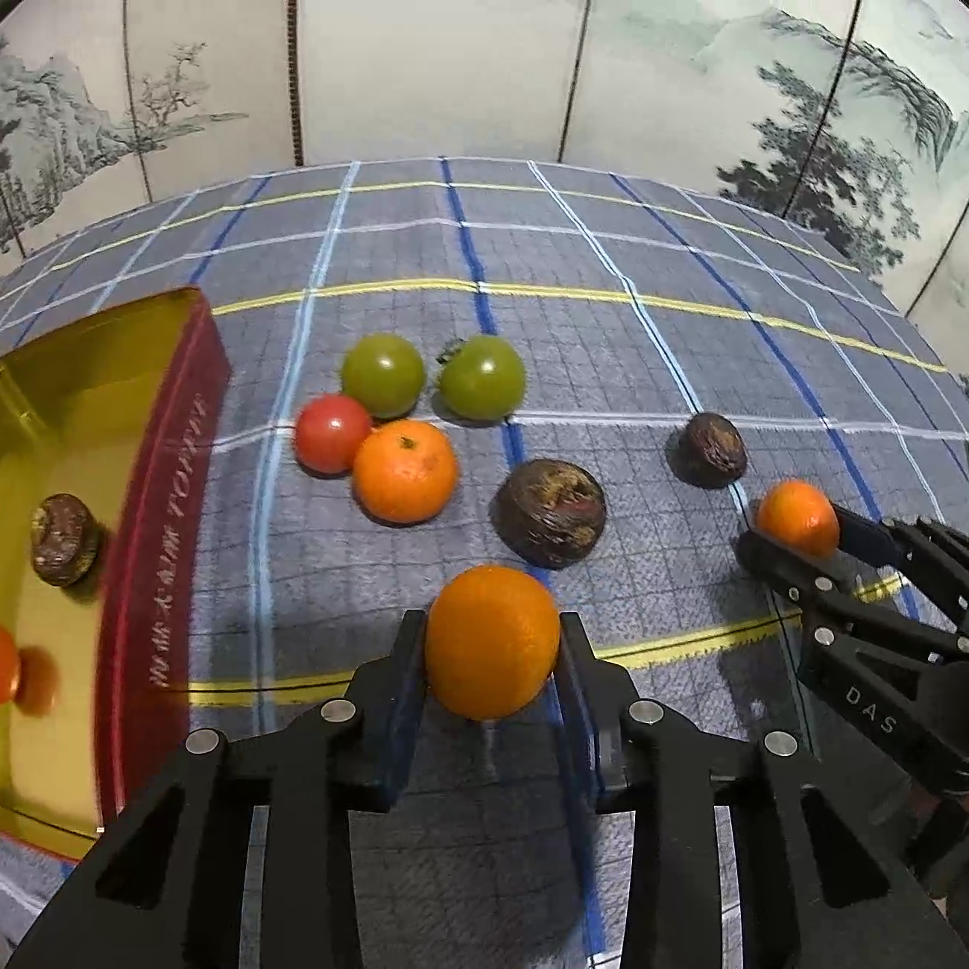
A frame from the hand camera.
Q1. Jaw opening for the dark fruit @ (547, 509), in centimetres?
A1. 3.8 cm

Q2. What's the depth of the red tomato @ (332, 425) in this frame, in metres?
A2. 0.159 m

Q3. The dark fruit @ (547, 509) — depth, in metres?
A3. 0.151 m

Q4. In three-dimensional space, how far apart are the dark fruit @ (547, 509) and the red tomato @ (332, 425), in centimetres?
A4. 8.3 cm

